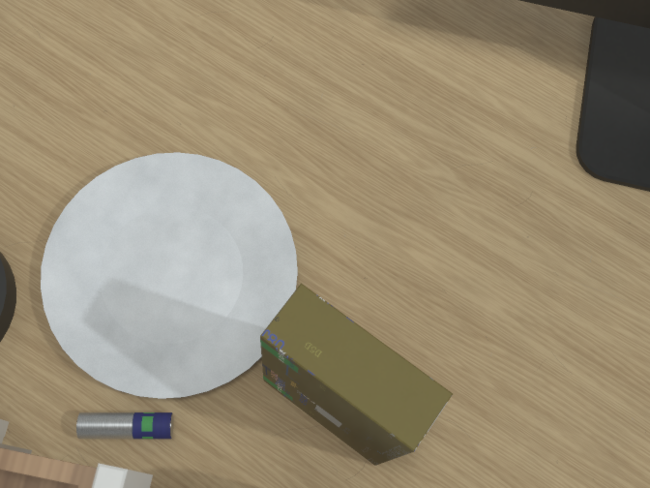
Operator: Taking the box near (348, 379) as the reference, how far behind it is the battery near (125, 425) in depth, in cm?
Robot: 12.6 cm
Operator: What's the range from the camera to the point at (44, 218), in cm?
Robot: 60.2 cm
Operator: Hey, which is nearer the camera, the point at (148, 396) or the point at (325, 312)?
Robot: the point at (325, 312)
